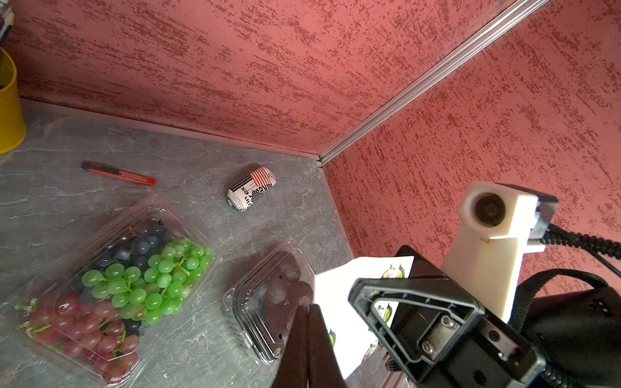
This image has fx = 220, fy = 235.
Input: What's the camera depth reading for pixel column 431, row 362?
Output: approx. 0.139 meters
Input: Does pixel column 194, row 197 lie beyond 1 meter of the camera? Return a boolean.
Output: false
Input: Looking at this photo, what's the depth of pixel column 70, row 290?
Output: approx. 0.259 meters
Input: From the camera, how far is pixel column 100, row 177?
Output: approx. 0.367 meters
Input: Tell me the distance between the camera and pixel column 504, row 26.
Output: approx. 0.558 meters
Input: does pixel column 388, row 304 sit further than 0.33 meters away from the lens
Return a boolean.
Output: false
Input: Find the distance between pixel column 241, row 101 and the camera.
Output: approx. 0.506 meters
